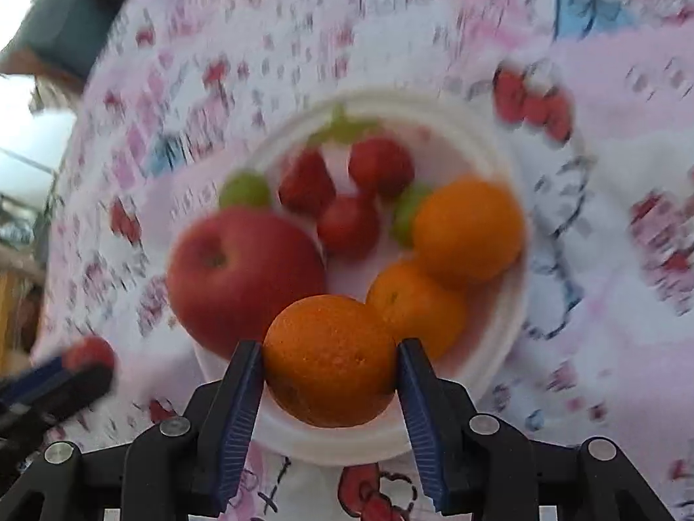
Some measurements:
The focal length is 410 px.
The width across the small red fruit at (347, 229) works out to 3.1 cm.
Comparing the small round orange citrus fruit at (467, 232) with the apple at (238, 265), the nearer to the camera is the small round orange citrus fruit.
